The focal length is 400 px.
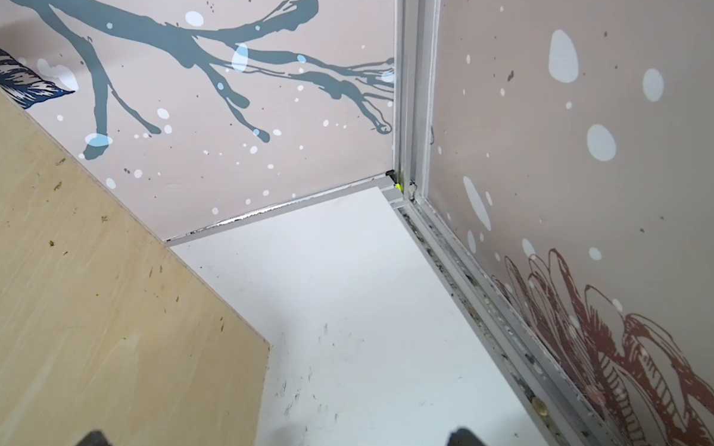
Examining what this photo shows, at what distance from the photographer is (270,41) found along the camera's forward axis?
0.463 meters

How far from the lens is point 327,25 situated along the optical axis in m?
0.477

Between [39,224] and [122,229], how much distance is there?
0.181 feet

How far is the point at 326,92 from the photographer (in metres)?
0.527

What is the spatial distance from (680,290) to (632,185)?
0.212 ft

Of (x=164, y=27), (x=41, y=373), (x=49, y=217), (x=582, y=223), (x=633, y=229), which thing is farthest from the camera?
(x=164, y=27)

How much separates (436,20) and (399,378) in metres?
0.362

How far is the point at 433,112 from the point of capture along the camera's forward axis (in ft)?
1.784

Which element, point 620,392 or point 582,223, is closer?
point 582,223

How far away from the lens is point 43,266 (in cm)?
18.4

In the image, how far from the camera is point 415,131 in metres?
0.579

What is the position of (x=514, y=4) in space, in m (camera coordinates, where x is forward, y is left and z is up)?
(0.349, -0.119, 0.162)

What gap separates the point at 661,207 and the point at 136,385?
0.327 meters

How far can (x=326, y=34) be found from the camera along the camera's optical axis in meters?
0.483

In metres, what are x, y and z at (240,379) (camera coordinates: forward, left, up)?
(0.302, 0.093, -0.115)

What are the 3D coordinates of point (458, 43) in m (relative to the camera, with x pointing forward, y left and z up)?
(0.447, -0.099, 0.175)

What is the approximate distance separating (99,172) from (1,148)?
1.069 feet

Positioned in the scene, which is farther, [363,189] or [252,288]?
[363,189]

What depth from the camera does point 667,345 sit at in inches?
12.32

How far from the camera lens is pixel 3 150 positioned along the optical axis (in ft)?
0.593

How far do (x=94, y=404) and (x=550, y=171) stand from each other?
0.361 meters

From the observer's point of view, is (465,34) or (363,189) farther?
(363,189)

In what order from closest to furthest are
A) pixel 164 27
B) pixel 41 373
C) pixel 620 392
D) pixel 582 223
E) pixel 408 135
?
pixel 41 373 < pixel 582 223 < pixel 620 392 < pixel 164 27 < pixel 408 135
